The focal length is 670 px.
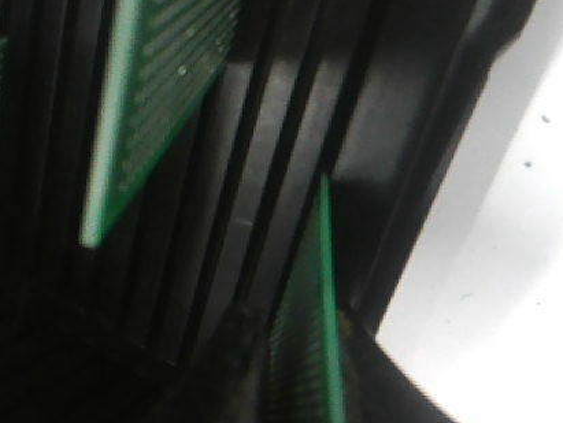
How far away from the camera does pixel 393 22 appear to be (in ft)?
0.382

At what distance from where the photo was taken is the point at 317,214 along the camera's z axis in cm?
13.0

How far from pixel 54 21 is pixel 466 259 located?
105 mm

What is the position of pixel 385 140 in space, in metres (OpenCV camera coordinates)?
(0.019, -0.013, 0.124)

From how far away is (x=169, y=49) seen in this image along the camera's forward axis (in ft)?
0.246

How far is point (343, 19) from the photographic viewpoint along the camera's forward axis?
121 millimetres

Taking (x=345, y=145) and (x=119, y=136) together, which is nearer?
(x=119, y=136)

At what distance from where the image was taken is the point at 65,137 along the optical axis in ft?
0.515

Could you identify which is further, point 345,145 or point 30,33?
point 30,33

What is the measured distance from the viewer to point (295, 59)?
0.419 feet

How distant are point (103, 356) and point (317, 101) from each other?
9.1 centimetres

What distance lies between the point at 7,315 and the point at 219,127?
0.276 feet

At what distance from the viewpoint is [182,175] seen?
0.479 feet

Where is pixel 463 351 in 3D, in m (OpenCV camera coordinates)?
(0.042, 0.032, 0.156)

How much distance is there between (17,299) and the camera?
0.179 metres

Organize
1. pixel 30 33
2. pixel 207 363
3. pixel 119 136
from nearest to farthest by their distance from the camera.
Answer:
pixel 119 136 < pixel 207 363 < pixel 30 33

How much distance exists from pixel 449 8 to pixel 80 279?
110mm

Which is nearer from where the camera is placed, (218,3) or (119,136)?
(119,136)

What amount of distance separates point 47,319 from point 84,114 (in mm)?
58

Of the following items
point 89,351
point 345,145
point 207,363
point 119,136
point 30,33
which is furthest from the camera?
point 89,351

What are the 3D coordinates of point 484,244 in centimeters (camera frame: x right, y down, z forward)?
(4.5, 0.7, 14.9)

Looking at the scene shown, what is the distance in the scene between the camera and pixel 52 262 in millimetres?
171

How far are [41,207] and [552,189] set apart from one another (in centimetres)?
11.9
